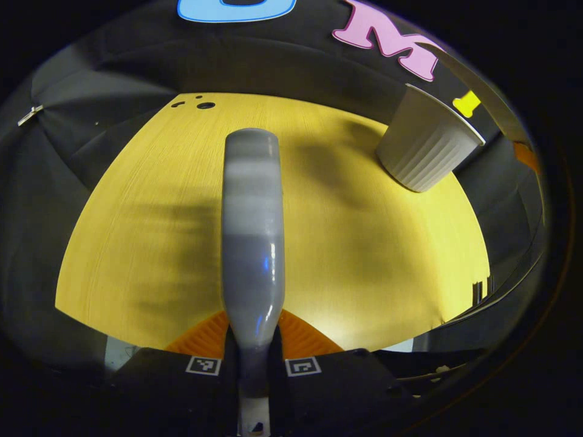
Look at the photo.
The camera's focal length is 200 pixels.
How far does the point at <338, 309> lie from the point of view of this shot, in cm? 23.4 cm
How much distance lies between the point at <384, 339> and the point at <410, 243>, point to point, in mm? 202 mm
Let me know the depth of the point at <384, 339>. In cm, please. 22.1 cm
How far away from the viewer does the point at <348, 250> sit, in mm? 284 mm
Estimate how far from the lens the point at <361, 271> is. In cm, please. 27.1 cm
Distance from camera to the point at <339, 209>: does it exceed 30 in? no
